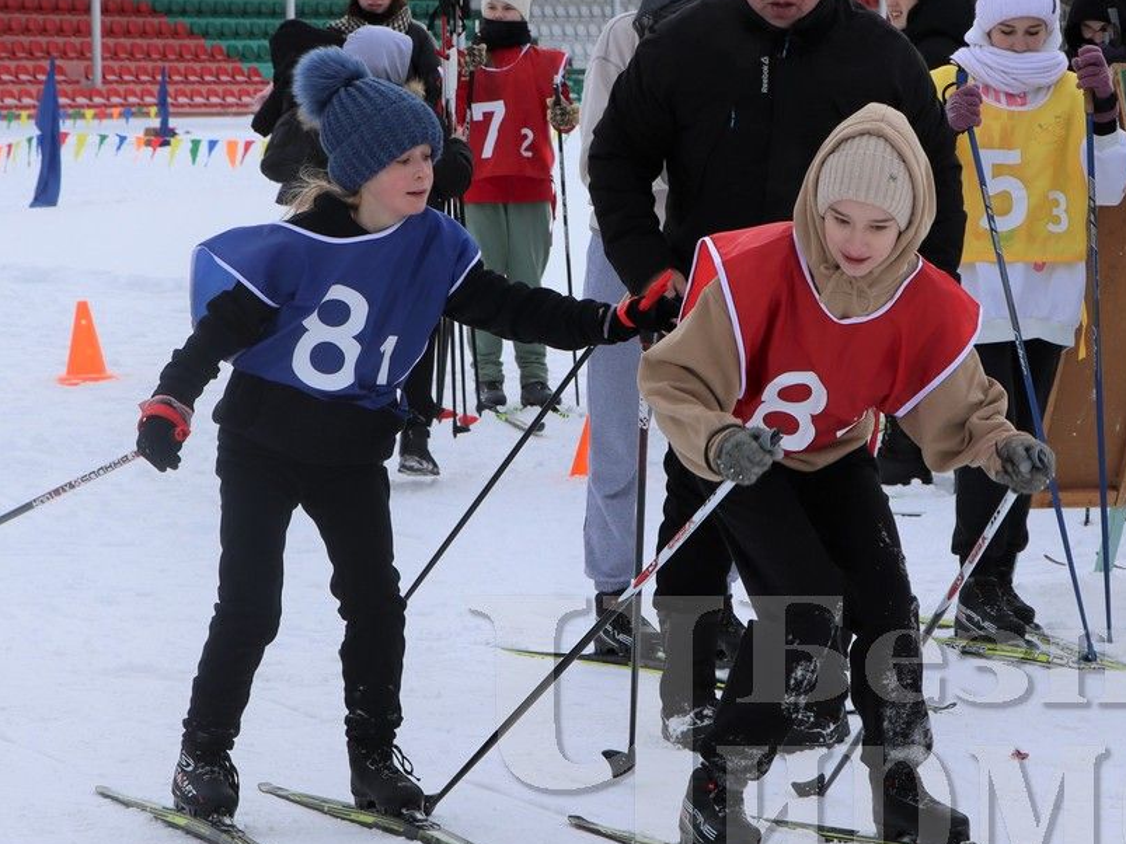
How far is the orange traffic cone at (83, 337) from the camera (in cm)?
1768.7
